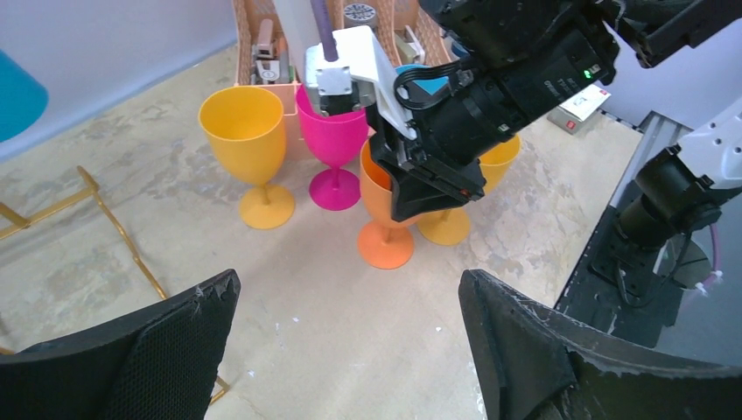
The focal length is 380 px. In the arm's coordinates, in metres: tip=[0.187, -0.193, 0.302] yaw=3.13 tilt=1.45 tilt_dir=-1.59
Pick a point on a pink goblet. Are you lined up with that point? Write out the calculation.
Pink goblet: at (336, 135)
Where the gripper would land, going straight down: (351, 403)
Offset right in the image ≈ -0.026 m
Offset up in the image ≈ 0.232 m
Image right, in the arm's axes = (cos(yaw), sin(yaw)) = (cos(3.13), sin(3.13)) = (-1.000, 0.012)
Image up, in the arm's axes = (-sin(yaw), cos(yaw)) = (-0.012, -1.000)
Move = offset right × image right + offset up × image up = -0.026 × (-1.000, 0.012) + 0.232 × (-0.012, -1.000) = (0.023, -0.232) m
Target = tip + move = (0.187, -0.193) + (0.023, -0.232) = (0.210, -0.425) m
Length of the move = √(0.023² + (-0.232)²) = 0.233 m
Lined up (within 0.02 m)? 0.233 ≥ 0.02, so no
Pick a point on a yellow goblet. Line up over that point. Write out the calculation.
Yellow goblet: at (241, 114)
Where the gripper would land, going straight down: (351, 403)
Offset right in the image ≈ -0.134 m
Offset up in the image ≈ 0.264 m
Image right, in the arm's axes = (cos(yaw), sin(yaw)) = (cos(3.13), sin(3.13)) = (-1.000, 0.012)
Image up, in the arm's axes = (-sin(yaw), cos(yaw)) = (-0.012, -1.000)
Move = offset right × image right + offset up × image up = -0.134 × (-1.000, 0.012) + 0.264 × (-0.012, -1.000) = (0.131, -0.266) m
Target = tip + move = (0.187, -0.193) + (0.131, -0.266) = (0.318, -0.459) m
Length of the move = √(0.131² + (-0.266)²) = 0.297 m
Lined up before moving (within 0.02 m)? 0.297 ≥ 0.02, so no
